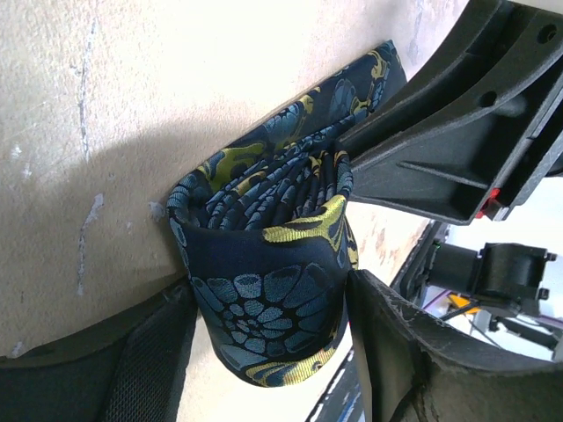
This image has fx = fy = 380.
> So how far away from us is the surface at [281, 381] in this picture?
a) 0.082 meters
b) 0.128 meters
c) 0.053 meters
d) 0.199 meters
b)
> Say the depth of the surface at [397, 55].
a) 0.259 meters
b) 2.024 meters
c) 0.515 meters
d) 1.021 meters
a)
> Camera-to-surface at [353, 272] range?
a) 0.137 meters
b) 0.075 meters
a)
